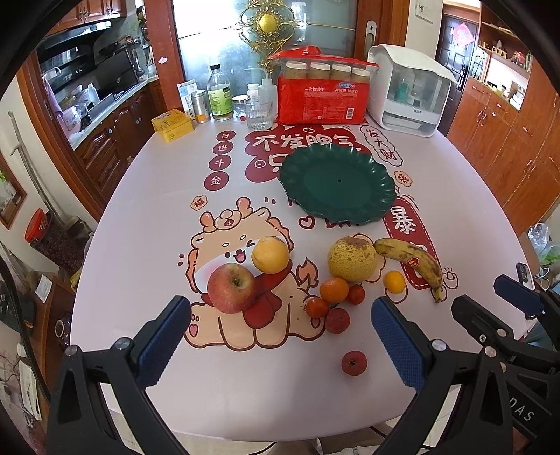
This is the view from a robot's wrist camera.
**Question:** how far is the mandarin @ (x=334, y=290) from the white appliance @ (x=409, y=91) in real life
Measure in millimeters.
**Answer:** 650

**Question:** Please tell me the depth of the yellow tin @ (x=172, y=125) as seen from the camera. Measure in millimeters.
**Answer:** 534

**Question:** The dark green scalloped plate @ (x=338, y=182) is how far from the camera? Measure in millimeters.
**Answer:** 419

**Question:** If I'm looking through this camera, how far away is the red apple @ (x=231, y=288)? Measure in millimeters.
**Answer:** 250

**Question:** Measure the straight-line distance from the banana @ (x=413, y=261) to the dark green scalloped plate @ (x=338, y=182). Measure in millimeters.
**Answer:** 216

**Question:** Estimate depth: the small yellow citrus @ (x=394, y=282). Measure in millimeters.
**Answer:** 280

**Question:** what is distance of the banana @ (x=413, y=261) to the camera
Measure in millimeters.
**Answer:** 298

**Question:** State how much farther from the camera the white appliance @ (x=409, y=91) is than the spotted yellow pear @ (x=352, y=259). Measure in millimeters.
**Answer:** 192

